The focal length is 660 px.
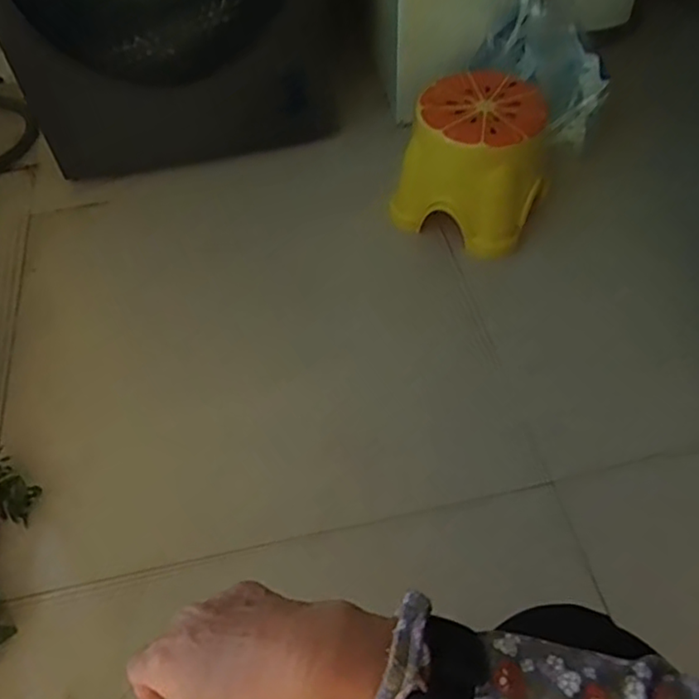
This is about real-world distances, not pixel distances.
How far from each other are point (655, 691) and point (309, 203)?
122.9cm

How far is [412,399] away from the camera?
1.46 m

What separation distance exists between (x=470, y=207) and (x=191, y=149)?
0.59 metres

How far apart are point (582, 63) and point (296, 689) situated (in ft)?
4.33

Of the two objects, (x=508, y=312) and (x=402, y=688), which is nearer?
(x=402, y=688)

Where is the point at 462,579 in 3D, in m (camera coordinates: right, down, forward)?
(0.180, 0.365, 1.048)

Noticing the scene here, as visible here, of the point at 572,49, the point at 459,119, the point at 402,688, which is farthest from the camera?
the point at 572,49

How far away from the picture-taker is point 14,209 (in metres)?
1.38

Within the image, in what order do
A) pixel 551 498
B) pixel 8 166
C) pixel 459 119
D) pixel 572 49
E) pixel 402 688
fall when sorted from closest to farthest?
pixel 402 688 → pixel 551 498 → pixel 459 119 → pixel 572 49 → pixel 8 166

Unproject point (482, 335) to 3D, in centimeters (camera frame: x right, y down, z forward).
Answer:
(24.7, -2.7, 122.5)

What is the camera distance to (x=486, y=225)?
3.895 ft

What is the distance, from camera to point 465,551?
1034 mm

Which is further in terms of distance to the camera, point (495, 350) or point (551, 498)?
point (495, 350)

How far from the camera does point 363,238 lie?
1.39 m

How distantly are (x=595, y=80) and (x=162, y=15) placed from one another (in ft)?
2.61

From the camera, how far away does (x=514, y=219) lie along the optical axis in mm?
1199

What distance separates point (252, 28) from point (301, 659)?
1.19 meters

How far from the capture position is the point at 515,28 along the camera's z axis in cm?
119.9

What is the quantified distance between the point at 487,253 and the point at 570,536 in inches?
21.26

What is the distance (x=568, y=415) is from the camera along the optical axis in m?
1.22

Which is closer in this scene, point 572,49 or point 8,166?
point 572,49

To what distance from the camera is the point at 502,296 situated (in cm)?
116.7

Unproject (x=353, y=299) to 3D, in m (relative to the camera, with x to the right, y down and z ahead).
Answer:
(0.008, -0.110, 1.443)
